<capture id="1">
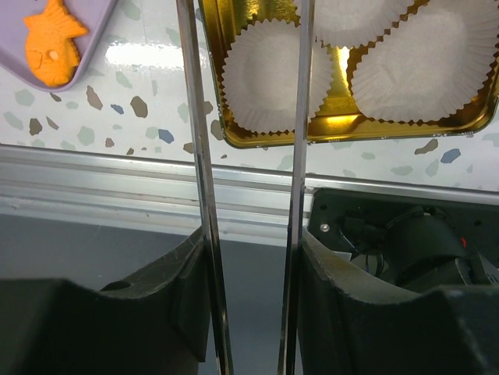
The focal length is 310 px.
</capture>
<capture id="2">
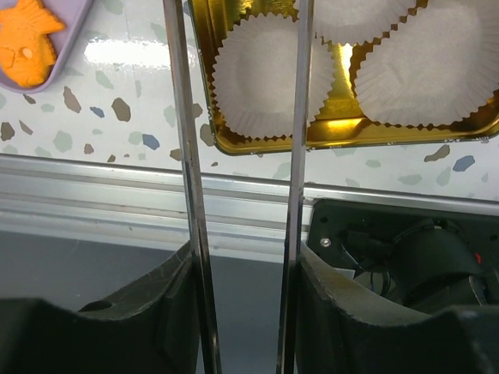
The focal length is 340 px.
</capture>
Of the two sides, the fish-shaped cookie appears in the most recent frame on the left.
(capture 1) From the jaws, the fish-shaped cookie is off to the left as seen in the photo.
